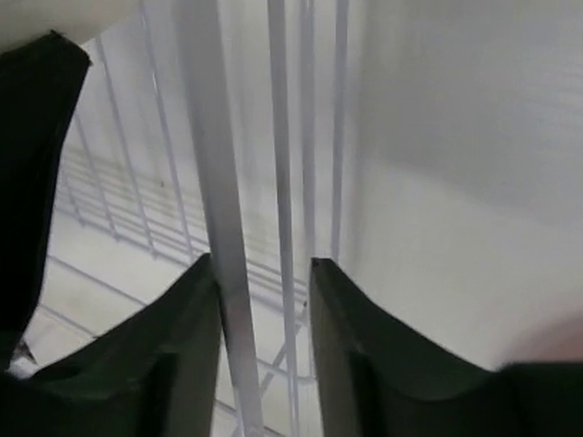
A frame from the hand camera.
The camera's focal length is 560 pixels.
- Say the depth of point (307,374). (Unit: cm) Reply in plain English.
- The distance from the camera to point (307,374) is 34.6 centimetres.
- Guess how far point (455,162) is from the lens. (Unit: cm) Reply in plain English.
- From the lens, point (455,162) is about 20.7 centimetres away.
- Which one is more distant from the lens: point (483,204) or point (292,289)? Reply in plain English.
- In terms of distance to the camera, between point (483,204) and point (292,289) the larger belongs to point (292,289).
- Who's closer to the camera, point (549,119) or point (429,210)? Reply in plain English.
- Between point (549,119) and point (429,210), the one closer to the camera is point (549,119).
